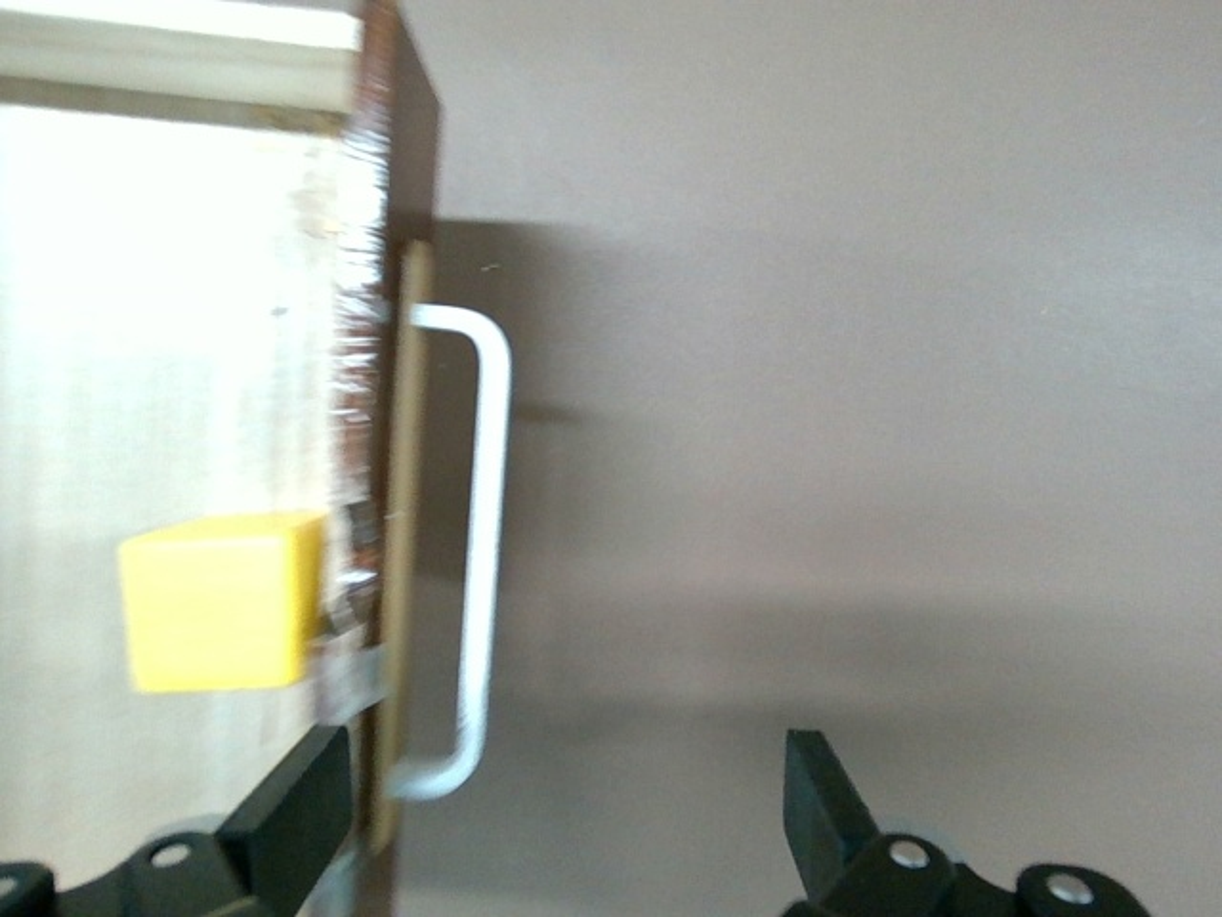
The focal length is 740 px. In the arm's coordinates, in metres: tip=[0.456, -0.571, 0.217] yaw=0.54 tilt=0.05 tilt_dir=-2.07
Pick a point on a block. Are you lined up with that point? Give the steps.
Block: pixel (216, 600)
Where the gripper would land: (615, 538)
Gap right in the picture ≈ -0.115 m
Gap up in the picture ≈ 0.016 m, after correcting for the viewing angle (in raw pixels, the point is below the landing spot)
Picture right, in the arm's axes = (cos(yaw), sin(yaw)) = (cos(0.54), sin(0.54)) = (0.858, 0.514)
Picture up, in the arm's axes = (-sin(yaw), cos(yaw)) = (-0.514, 0.858)
Move = gap right * picture right + gap up * picture up = -0.115 * (0.858, 0.514) + 0.016 * (-0.514, 0.858) = (-0.107, -0.045) m
Goal = tip + move = (0.456, -0.571) + (-0.107, -0.045) = (0.349, -0.616) m
Length of the move = sqrt((-0.107)^2 + (-0.045)^2) = 0.116 m
Lined up (within 0.02 m)? 0.116 >= 0.02, so no
